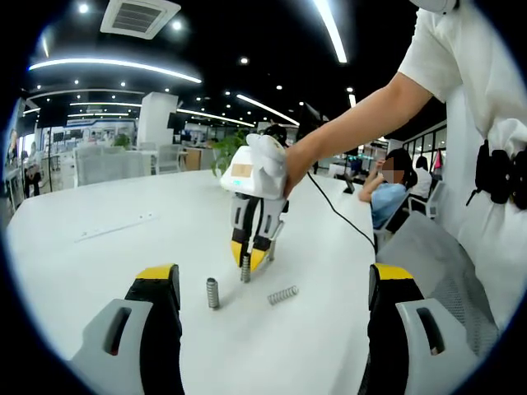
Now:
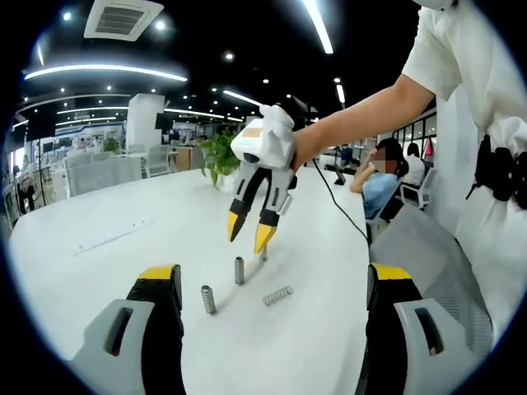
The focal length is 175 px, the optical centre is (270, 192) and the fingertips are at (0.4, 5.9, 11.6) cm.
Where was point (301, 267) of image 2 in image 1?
[307, 269]
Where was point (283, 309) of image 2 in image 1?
[287, 308]
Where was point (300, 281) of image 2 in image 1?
[305, 282]
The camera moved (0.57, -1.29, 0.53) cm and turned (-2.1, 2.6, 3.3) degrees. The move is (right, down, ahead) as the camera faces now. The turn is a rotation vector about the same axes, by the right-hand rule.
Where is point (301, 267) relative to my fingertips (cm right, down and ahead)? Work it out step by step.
Match in image 1: (307, 269)
Lens distortion: small
Corrected for the turn = (307, 269) rotated by (2.1, -2.6, -3.3) degrees = (302, 259)
Parallax in y = 259 - 267 = -8 px, too small to triangulate
Depth by eye ≈ 33.7 cm
Right of the camera ≈ 6.5 cm
Down from the camera ≈ 15.9 cm
Offset = (right, down, depth) - fingertips = (6.5, 15.9, 33.7) - (0.4, 5.9, 11.6) = (6.1, 10.0, 22.1) cm
Is that point where the fingertips would close? no
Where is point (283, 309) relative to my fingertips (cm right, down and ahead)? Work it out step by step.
Match in image 1: (287, 308)
Lens distortion: too large to triangulate
Depth by eye ≈ 23.0 cm
Right of the camera ≈ 2.0 cm
Down from the camera ≈ 18.6 cm
Offset = (right, down, depth) - fingertips = (2.0, 18.6, 23.0) - (0.4, 5.9, 11.6) = (1.6, 12.7, 11.4) cm
Is that point where the fingertips would close? no
